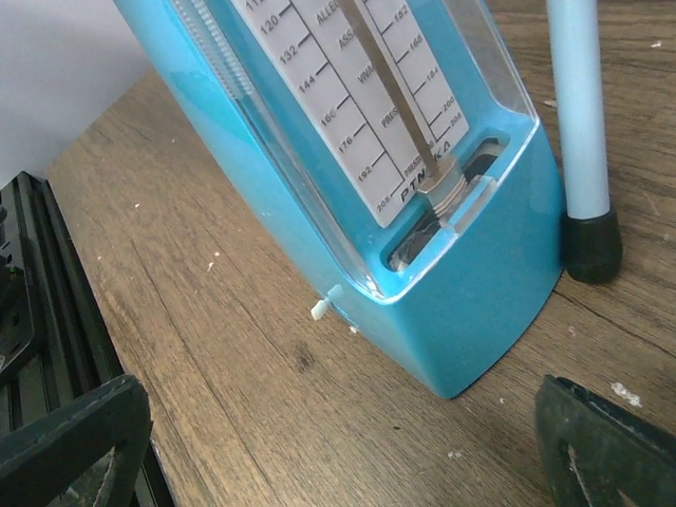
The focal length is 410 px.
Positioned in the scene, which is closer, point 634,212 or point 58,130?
point 634,212

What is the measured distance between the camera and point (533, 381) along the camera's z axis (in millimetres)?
149

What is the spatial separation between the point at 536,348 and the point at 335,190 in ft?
0.342

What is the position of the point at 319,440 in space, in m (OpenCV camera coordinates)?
(-0.007, 0.079, 0.174)

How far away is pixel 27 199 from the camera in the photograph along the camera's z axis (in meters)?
0.504

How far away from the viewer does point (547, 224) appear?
0.479 ft

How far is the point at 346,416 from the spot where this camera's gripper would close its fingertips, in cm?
8.6

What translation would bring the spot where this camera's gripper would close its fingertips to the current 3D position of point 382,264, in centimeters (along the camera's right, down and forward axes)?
(1.2, -3.1, 2.3)

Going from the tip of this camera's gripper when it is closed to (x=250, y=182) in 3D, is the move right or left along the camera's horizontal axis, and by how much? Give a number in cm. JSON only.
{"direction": "left", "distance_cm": 2.7}

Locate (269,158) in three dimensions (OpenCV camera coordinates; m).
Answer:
(-0.015, -0.022, 0.095)

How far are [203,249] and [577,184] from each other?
0.745ft

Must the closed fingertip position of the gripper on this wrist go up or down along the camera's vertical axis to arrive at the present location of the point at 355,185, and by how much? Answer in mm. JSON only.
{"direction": "up", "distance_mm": 52}

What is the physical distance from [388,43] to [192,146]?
12.36 inches

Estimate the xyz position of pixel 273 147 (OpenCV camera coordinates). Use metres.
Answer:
(-0.014, -0.024, 0.094)

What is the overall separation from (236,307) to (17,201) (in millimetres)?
458

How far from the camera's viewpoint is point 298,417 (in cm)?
18.4

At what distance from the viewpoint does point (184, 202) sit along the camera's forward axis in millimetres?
330

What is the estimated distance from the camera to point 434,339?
0.437ft

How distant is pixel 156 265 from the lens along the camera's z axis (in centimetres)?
30.0

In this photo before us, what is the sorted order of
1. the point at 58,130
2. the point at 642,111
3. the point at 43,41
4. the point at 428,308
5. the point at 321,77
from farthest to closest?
1. the point at 58,130
2. the point at 43,41
3. the point at 642,111
4. the point at 428,308
5. the point at 321,77

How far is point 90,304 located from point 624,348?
34.0cm

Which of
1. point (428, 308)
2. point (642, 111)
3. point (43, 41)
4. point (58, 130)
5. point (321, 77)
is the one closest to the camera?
point (321, 77)

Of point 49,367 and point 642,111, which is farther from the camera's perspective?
point 49,367

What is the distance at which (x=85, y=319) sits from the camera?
308mm

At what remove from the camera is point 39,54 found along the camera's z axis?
539 millimetres

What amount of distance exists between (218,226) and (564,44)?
230mm

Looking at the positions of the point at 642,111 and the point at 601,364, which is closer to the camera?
the point at 601,364
